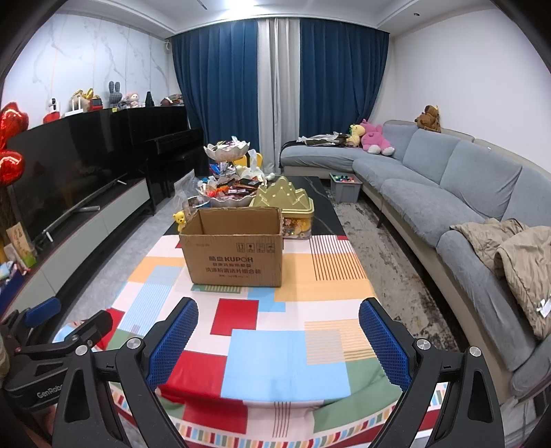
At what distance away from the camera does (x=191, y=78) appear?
2.109m

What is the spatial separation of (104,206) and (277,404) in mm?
1609

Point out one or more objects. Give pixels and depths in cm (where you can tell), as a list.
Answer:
- open brown cardboard box (237, 251): 45.4 cm
- gold mountain-shaped tin (282, 200): 64.4 cm
- grey sofa (447, 193): 114.9 cm
- colourful patchwork cloth (286, 331): 40.8 cm
- tan jacket (509, 248)

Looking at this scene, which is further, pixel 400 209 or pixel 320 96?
pixel 320 96

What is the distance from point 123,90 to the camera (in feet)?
4.564

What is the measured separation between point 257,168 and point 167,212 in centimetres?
121.1

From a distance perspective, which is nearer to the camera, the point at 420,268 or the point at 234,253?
the point at 234,253

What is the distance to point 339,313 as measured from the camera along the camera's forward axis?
440mm

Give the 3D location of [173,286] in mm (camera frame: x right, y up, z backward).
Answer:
(-284, -131, -512)

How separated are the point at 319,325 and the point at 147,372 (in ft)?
1.326

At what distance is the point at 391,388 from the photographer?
0.258 m

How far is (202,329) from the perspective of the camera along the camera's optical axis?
40.4 cm

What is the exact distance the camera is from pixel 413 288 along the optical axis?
0.978 meters

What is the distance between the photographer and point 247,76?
7.080ft

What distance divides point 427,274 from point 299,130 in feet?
7.786

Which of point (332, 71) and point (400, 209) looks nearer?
point (400, 209)

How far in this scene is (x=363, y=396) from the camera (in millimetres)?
260

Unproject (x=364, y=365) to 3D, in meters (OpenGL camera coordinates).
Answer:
(0.162, -0.242, -0.324)
